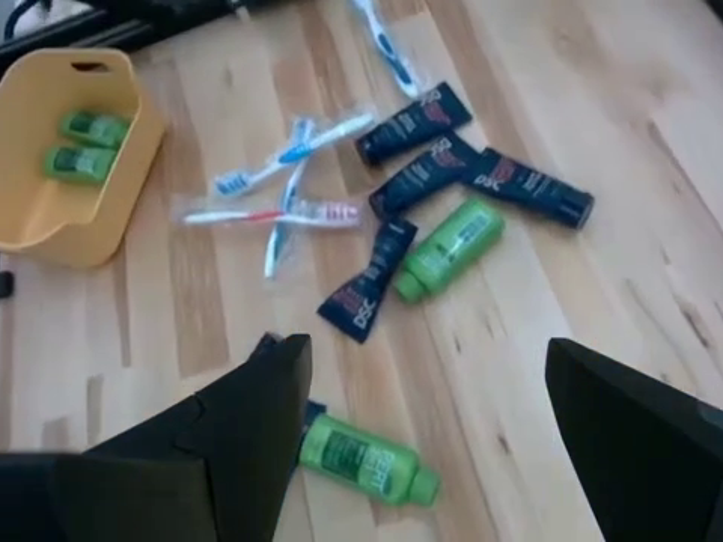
**Question:** if the hand moves 17 inches straight ahead, does it still fall short of the green bottle at pixel (467, 232)
Answer in JSON.
**Answer:** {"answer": false}

**Question:** The gripper needs to line up with the green bottle at pixel (467, 232); what side-to-side move does that take (inches)? Round it. Answer in JSON. Use signs: + is left.
**Answer:** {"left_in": -2}

